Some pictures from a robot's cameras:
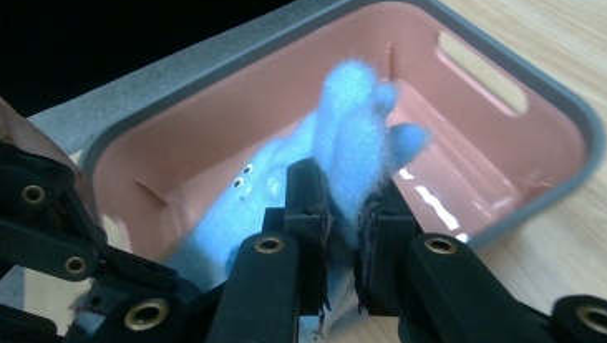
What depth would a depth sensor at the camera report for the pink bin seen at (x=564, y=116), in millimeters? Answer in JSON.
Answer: {"estimate_mm": 193}
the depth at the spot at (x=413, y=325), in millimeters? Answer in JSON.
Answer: {"estimate_mm": 66}
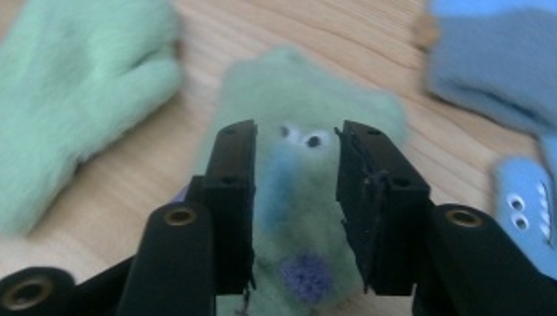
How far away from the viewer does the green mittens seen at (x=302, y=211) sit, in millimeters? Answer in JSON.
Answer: {"estimate_mm": 109}
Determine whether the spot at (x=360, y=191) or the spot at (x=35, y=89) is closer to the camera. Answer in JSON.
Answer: {"estimate": "spot at (x=360, y=191)"}
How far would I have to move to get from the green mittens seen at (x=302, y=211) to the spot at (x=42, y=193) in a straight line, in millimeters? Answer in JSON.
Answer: {"estimate_mm": 92}
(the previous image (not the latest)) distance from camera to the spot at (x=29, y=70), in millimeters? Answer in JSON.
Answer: {"estimate_mm": 1062}
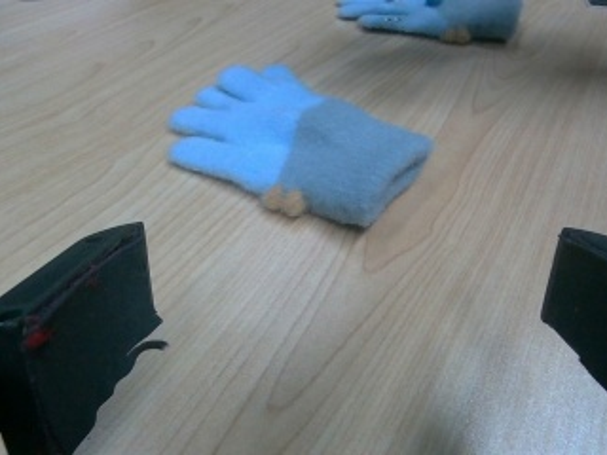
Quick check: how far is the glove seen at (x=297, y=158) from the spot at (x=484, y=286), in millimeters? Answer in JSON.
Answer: {"estimate_mm": 90}
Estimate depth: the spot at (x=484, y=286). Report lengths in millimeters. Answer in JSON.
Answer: {"estimate_mm": 145}
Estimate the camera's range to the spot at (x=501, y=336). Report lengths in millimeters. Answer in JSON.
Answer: {"estimate_mm": 132}
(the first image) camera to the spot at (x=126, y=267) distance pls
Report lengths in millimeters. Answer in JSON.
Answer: {"estimate_mm": 107}
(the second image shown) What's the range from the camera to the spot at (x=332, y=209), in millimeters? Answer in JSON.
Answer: {"estimate_mm": 111}
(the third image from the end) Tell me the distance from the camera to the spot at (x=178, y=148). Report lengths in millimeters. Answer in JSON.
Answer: {"estimate_mm": 287}
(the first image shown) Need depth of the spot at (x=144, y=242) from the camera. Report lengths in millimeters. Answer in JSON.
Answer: {"estimate_mm": 262}
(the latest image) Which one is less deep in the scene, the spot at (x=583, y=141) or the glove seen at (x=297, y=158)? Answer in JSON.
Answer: {"estimate": "glove seen at (x=297, y=158)"}
